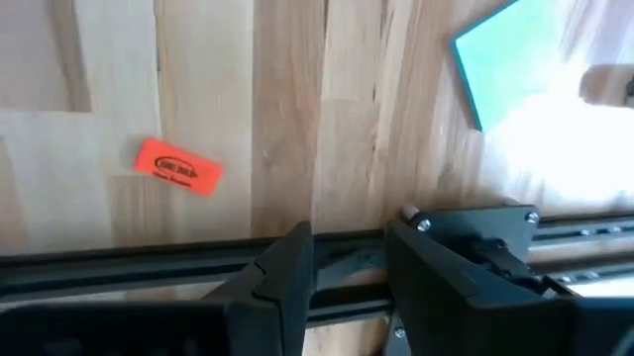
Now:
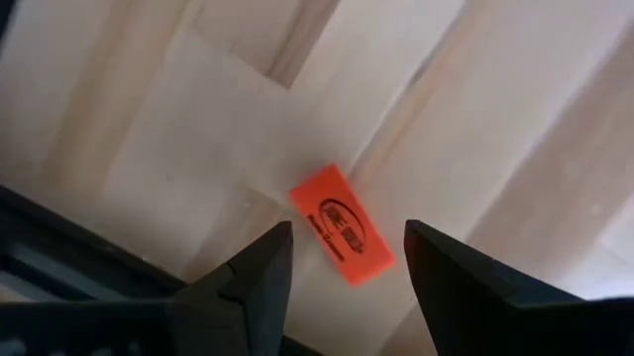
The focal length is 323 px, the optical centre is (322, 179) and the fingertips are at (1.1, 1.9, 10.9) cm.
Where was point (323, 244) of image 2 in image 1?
[173, 184]
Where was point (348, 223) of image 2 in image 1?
[177, 165]
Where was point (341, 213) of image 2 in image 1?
[169, 162]
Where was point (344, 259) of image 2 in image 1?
[190, 185]
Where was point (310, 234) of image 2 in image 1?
[166, 182]
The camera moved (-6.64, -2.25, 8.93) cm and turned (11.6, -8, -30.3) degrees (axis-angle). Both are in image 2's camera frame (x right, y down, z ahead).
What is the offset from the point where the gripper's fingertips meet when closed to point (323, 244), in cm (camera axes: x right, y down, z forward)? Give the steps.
In image 1: (173, 184)
Lens distortion: small
Corrected for the turn = (173, 184) rotated by (-11.6, 8, 30.3) degrees = (223, 184)
Disparity in x = 223 - 323 = -100 px
Pixels from centre = 223 - 322 = -99 px
Depth = (focal length · move right - pixels from centre · move ahead) / disparity = (323 · (-6.64) - (-99) · 8.93) / (-100) = (-2144.72 - (-884.07)) / (-100) = -1260.65 / (-100) = 12.6 cm
Right of the camera = (x - centre x) · depth / focal length = (323 - 322) · 12.6 / 323 = 0.0 cm
Down from the camera = (y - centre y) · depth / focal length = (244 - 179) · 12.6 / 323 = 2.5 cm
From the fingertips = (right, down, depth) - fingertips = (0.0, 2.5, 12.6) - (1.1, 1.9, 10.9) = (-1.1, 0.6, 1.7) cm
Between the fingers? maybe
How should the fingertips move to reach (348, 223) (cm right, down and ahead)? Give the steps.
In image 1: (177, 165)
Lens distortion: small
Corrected for the turn = (177, 165) rotated by (-11.6, 8, 30.3) degrees = (236, 171)
Disparity in x = 236 - 348 = -112 px
Pixels from centre = 236 - 322 = -86 px
Depth = (focal length · move right - pixels from centre · move ahead) / disparity = (323 · (-6.64) - (-86) · 8.93) / (-112) = (-2144.72 - (-767.98)) / (-112) = -1376.74 / (-112) = 12.3 cm
Right of the camera = (x - centre x) · depth / focal length = (348 - 322) · 12.3 / 323 = 1.0 cm
Down from the camera = (y - centre y) · depth / focal length = (223 - 179) · 12.3 / 323 = 1.7 cm
From the fingertips = (right, down, depth) - fingertips = (1.0, 1.7, 12.3) - (1.1, 1.9, 10.9) = (-0.1, -0.2, 1.4) cm
Between the fingers? maybe
